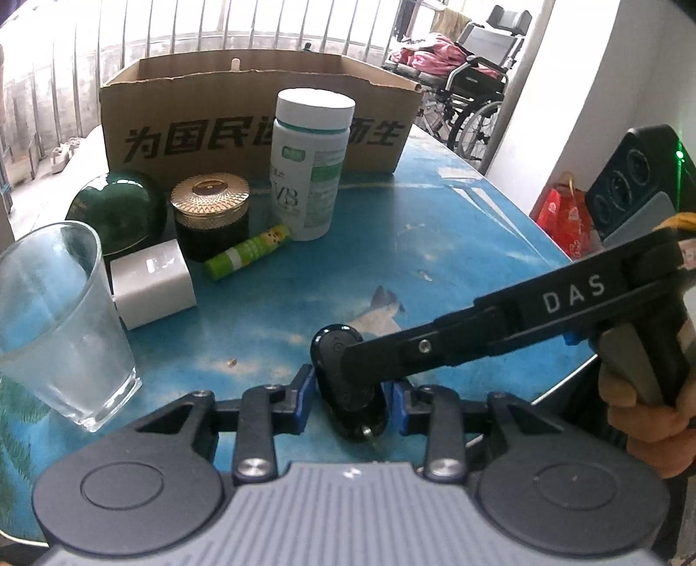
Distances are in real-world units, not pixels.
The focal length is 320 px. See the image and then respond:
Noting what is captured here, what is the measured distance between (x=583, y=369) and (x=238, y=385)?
263 mm

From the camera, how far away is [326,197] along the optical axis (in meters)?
0.225

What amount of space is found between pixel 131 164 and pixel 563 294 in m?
0.316

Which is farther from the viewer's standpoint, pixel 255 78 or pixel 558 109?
pixel 558 109

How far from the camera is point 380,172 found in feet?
1.211

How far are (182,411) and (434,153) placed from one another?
51.5 centimetres

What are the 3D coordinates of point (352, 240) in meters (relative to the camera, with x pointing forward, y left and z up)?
(0.266, 0.001, 0.046)

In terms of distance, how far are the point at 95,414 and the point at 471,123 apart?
1.720 metres

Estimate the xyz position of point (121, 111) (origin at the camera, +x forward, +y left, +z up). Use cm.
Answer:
(18.0, 18.8, 15.1)

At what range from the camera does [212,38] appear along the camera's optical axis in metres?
1.308

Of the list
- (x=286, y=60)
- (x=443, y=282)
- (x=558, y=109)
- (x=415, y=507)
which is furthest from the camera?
(x=558, y=109)

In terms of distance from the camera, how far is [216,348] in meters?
0.170

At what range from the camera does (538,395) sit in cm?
19.5

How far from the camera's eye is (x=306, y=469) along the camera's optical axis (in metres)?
0.061

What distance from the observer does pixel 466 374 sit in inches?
7.78

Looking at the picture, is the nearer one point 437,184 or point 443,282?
point 443,282

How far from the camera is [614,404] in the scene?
0.111 meters

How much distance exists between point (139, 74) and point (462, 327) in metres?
0.496

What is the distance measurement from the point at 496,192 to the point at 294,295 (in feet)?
1.239

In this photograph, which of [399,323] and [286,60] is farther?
[286,60]

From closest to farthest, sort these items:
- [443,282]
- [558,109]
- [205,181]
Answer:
[205,181], [443,282], [558,109]

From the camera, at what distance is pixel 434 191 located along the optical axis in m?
0.374

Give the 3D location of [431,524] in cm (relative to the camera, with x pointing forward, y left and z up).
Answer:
(4.5, -1.4, -4.0)
